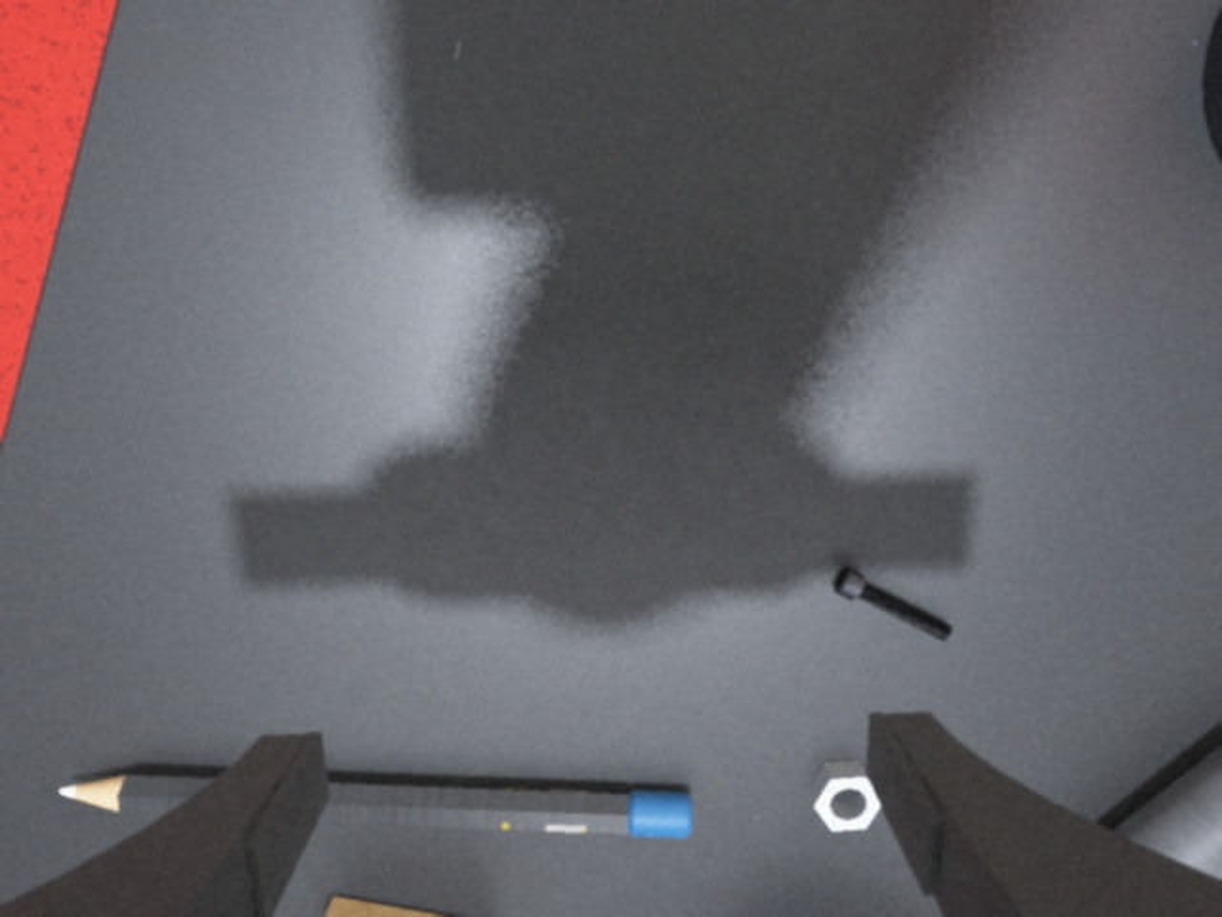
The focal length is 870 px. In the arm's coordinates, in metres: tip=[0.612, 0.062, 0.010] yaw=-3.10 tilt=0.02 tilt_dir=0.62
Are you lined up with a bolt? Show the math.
Bolt: pixel (888, 602)
Going straight down, the gripper lands at: (603, 564)
Offset right in the image ≈ 0.059 m
Offset up in the image ≈ -0.008 m
Image right, in the arm's axes = (cos(yaw), sin(yaw)) = (cos(-3.10), sin(-3.10)) = (-0.999, -0.042)
Image up, in the arm's axes = (-sin(yaw), cos(yaw)) = (0.042, -0.999)
Move = offset right · image right + offset up · image up = 0.059 · (-0.999, -0.042) + (-0.008) · (0.042, -0.999) = (-0.059, 0.006) m
Target = tip + move = (0.612, 0.062) + (-0.059, 0.006) = (0.553, 0.068) m
Distance to move = √((-0.059)² + 0.006²) = 0.059 m
Lined up (within 0.02 m)? 0.059 ≥ 0.02, so no
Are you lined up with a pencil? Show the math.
Pencil: pixel (432, 805)
Going straight down, the gripper lands at: (603, 564)
Offset right in the image ≈ -0.039 m
Offset up in the image ≈ -0.052 m
Image right, in the arm's axes = (cos(yaw), sin(yaw)) = (cos(-3.10), sin(-3.10)) = (-0.999, -0.042)
Image up, in the arm's axes = (-sin(yaw), cos(yaw)) = (0.042, -0.999)
Move = offset right · image right + offset up · image up = -0.039 · (-0.999, -0.042) + (-0.052) · (0.042, -0.999) = (0.037, 0.054) m
Target = tip + move = (0.612, 0.062) + (0.037, 0.054) = (0.649, 0.116) m
Distance to move = √(0.037² + 0.054²) = 0.065 m
Lined up (within 0.02 m)? 0.065 ≥ 0.02, so no
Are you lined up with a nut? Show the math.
Nut: pixel (850, 809)
Going straight down, the gripper lands at: (603, 564)
Offset right in the image ≈ 0.054 m
Offset up in the image ≈ -0.060 m
Image right, in the arm's axes = (cos(yaw), sin(yaw)) = (cos(-3.10), sin(-3.10)) = (-0.999, -0.042)
Image up, in the arm's axes = (-sin(yaw), cos(yaw)) = (0.042, -0.999)
Move = offset right · image right + offset up · image up = 0.054 · (-0.999, -0.042) + (-0.060) · (0.042, -0.999) = (-0.056, 0.058) m
Target = tip + move = (0.612, 0.062) + (-0.056, 0.058) = (0.556, 0.120) m
Distance to move = √((-0.056)² + 0.058²) = 0.081 m
Lined up (within 0.02 m)? 0.081 ≥ 0.02, so no
